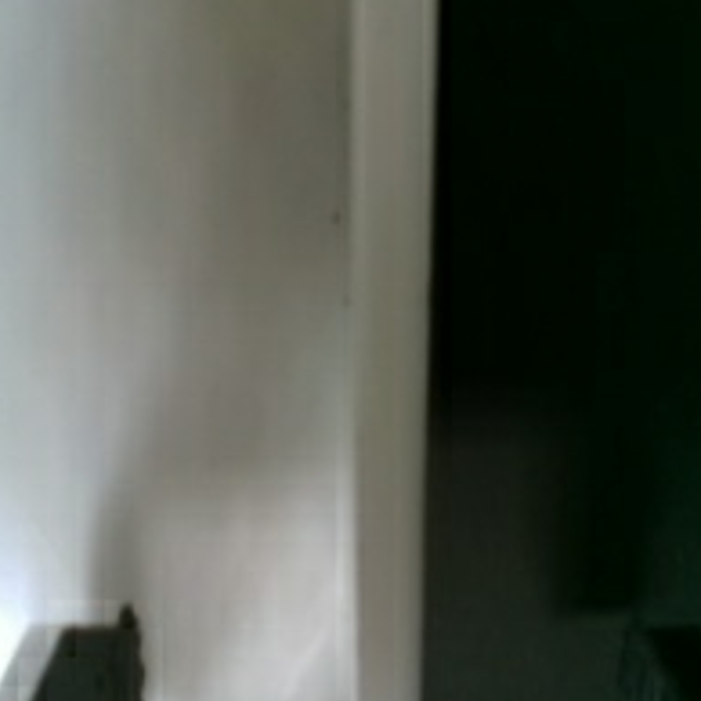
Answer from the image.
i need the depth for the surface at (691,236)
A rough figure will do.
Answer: around 9 centimeters
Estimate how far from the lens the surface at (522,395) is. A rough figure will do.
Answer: around 9 centimeters
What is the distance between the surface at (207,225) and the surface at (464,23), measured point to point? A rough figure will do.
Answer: around 4 centimeters
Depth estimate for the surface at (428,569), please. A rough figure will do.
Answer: around 9 centimeters
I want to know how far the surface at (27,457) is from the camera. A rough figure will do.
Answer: around 9 centimeters
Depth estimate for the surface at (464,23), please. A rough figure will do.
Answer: around 8 centimeters
